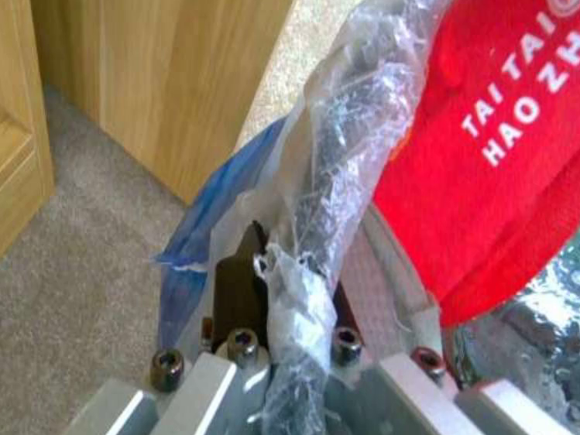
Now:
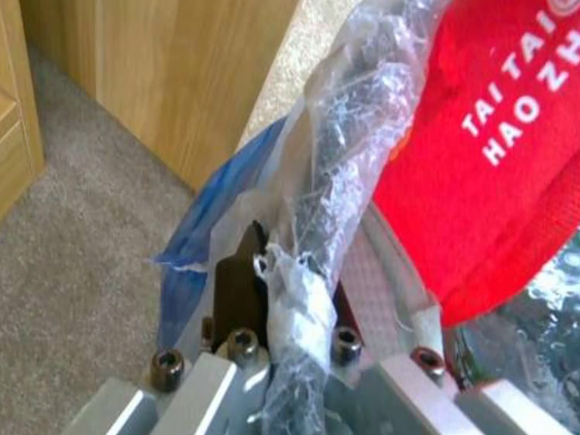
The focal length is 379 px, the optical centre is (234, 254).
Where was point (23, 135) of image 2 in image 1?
[37, 162]
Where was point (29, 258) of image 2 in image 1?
[42, 270]
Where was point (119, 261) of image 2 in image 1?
[122, 272]
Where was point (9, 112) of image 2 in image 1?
[26, 143]
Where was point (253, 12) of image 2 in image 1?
[236, 56]
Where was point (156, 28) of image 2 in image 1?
[153, 67]
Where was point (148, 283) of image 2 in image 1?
[148, 291]
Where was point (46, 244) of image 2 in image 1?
[57, 258]
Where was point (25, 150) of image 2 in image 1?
[38, 175]
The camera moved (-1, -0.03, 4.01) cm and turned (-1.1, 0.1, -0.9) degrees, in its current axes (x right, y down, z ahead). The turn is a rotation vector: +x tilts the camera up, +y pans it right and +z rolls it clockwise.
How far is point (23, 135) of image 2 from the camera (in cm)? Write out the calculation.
In image 1: (37, 162)
Lens distortion: small, but non-square pixels can throw off triangulation
Depth by eye ≈ 31.4 cm
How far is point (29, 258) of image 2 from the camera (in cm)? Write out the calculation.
In image 1: (42, 270)
Lens distortion: small
Without the rotation = (42, 270) rotated by (1.1, -0.1, 0.9) degrees = (41, 260)
Disparity in x = 41 - 29 = 12 px
Pixels from centre = 41 - 234 = -193 px
Depth = (focal length × move right - pixels from centre × move ahead) / disparity = (379 × (-1) - (-193) × 4.01) / 12 = (-379 - (-773.93)) / 12 = 394.93 / 12 = 32.9 cm
